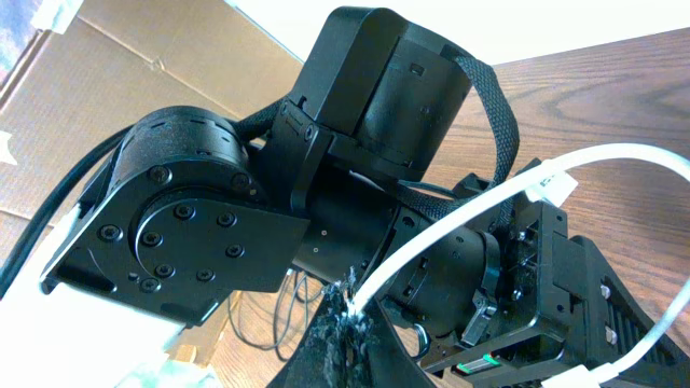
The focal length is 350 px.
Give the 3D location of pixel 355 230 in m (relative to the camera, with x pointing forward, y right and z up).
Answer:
(0.155, 0.006, -0.017)

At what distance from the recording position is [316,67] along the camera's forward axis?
150mm

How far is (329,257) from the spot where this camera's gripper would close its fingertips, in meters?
0.063

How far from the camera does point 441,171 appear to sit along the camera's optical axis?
1.982 ft

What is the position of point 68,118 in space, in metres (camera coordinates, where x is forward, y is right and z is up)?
(0.679, -0.535, 0.146)

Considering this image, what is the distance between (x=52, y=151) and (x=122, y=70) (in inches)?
8.24

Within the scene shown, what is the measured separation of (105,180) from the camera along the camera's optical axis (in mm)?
130

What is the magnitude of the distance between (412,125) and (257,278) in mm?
86

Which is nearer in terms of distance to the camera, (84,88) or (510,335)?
(510,335)

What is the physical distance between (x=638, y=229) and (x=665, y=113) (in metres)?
0.142

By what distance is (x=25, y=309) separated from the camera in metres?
0.109

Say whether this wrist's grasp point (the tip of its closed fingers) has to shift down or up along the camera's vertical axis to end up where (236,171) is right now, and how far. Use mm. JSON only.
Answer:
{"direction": "up", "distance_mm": 42}

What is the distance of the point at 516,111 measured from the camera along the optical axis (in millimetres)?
544

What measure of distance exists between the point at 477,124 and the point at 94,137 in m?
0.742

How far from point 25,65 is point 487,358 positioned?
2.829 feet

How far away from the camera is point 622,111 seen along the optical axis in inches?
16.94

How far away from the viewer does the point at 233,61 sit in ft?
2.781

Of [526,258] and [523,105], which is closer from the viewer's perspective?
[526,258]

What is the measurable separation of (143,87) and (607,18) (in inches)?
32.55

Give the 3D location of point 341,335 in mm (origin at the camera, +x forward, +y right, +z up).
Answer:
(68, 0, -28)

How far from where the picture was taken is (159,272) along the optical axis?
0.116m

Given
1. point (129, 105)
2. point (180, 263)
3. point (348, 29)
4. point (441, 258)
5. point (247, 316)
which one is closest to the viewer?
point (180, 263)

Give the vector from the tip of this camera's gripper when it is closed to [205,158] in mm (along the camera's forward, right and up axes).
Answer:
(14, -42, 45)

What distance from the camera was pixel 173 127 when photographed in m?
0.130

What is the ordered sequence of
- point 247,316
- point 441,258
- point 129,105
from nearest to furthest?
point 441,258, point 129,105, point 247,316

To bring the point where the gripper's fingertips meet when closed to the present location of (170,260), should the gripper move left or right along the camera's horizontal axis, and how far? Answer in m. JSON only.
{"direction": "left", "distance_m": 0.055}

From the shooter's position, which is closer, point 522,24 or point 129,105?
point 522,24
